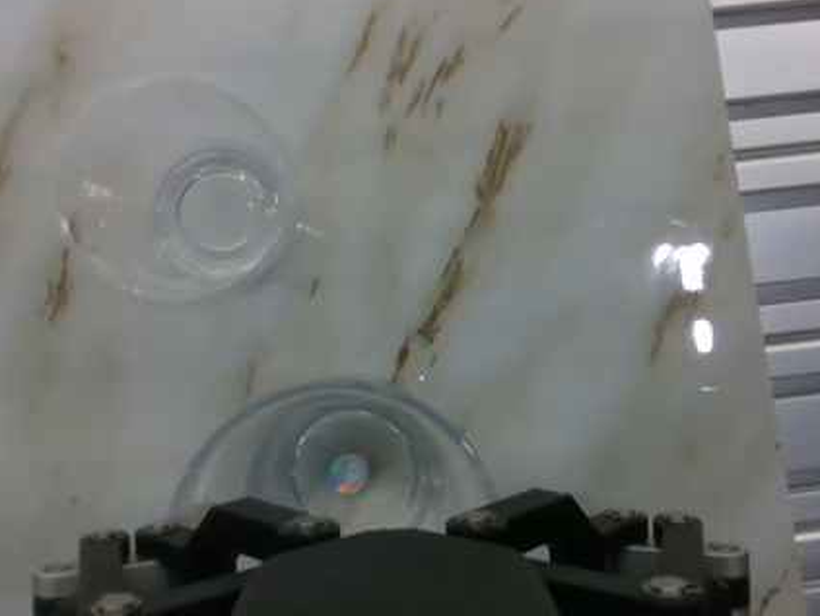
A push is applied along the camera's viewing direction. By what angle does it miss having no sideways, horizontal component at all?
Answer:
3 degrees
